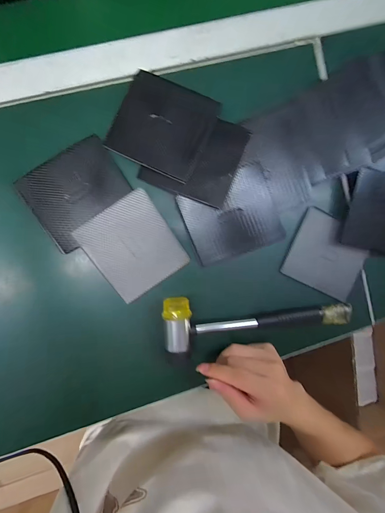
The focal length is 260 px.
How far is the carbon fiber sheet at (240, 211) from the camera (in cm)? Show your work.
Edges: (187, 231), (272, 199)
Real size ≈ 11.5 cm
Size in pixels = √((272 − 187)² + (231 − 199)²) = 91 px
Distance from the camera = focal length × real size / size in pixels = 260 × 11.5 / 91 = 32.9 cm
